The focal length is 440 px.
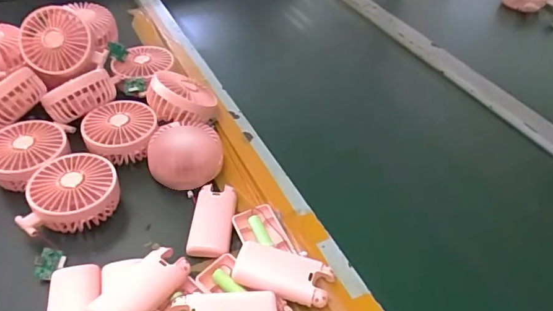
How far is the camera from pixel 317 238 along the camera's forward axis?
1.521 feet

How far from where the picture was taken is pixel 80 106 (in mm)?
549

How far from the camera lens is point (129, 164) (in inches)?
21.47

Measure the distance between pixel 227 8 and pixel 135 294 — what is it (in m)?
0.697

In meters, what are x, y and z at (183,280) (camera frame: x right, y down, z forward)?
(-0.089, 0.120, 0.422)

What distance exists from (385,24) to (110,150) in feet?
1.893

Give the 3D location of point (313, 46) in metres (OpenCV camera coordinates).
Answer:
(0.086, -0.256, 1.029)

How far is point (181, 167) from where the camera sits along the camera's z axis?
0.503 meters

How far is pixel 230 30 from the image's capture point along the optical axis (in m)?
0.979

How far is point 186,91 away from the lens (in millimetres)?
561

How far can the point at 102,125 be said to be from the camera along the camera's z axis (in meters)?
0.531

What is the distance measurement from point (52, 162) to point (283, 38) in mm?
662

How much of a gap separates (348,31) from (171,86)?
54.2cm

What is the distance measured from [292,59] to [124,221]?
0.691 m

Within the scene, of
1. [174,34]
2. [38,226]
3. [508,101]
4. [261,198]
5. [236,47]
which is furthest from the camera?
[236,47]

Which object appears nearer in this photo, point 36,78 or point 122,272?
point 122,272

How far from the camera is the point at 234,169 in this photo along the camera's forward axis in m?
0.547

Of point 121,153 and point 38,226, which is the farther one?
point 121,153

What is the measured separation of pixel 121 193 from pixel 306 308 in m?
0.251

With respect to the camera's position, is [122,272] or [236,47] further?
[236,47]

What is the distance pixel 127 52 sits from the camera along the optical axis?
24.64 inches

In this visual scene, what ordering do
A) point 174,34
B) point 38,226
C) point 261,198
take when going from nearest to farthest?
point 38,226 → point 261,198 → point 174,34

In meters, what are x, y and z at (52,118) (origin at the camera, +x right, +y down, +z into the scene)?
(-0.279, -0.046, 0.549)
